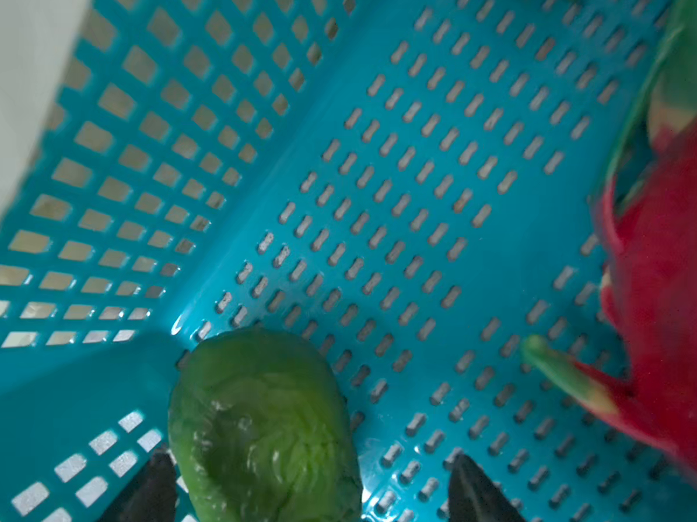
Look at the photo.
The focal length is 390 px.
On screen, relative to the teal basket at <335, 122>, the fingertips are lower.
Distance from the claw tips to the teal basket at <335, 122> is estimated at 117 millimetres.
